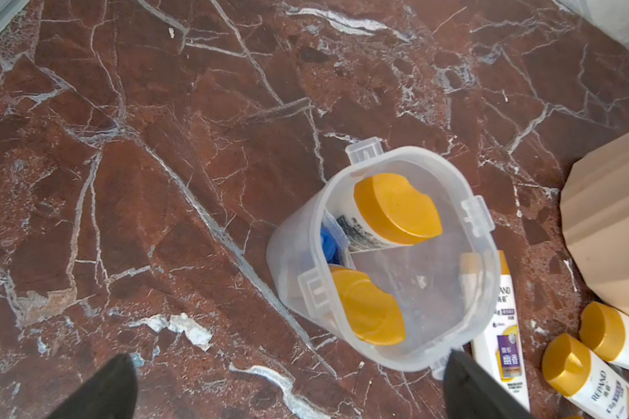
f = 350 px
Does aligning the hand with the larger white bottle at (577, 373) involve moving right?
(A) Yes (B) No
A
